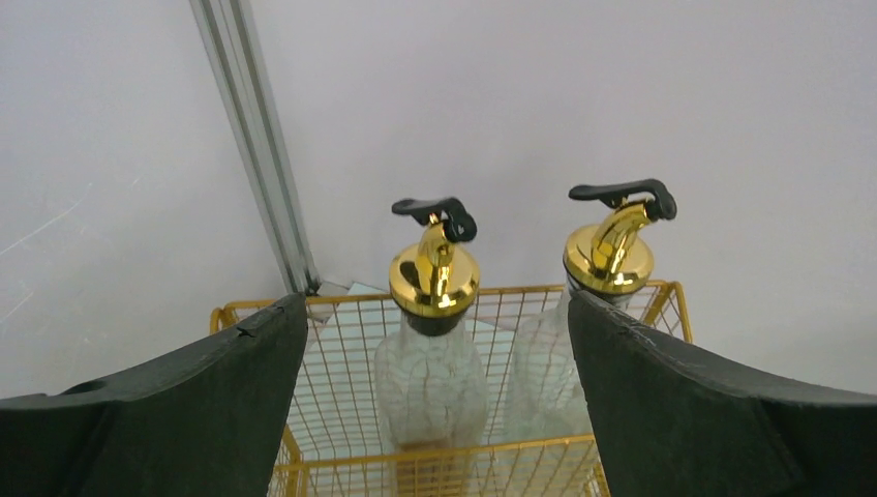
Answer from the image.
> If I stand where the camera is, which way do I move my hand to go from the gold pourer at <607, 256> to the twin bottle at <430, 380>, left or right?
left
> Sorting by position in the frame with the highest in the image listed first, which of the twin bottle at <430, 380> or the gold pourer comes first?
the gold pourer
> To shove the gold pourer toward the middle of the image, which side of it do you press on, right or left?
right
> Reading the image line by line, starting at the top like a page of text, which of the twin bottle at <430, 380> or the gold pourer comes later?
the twin bottle
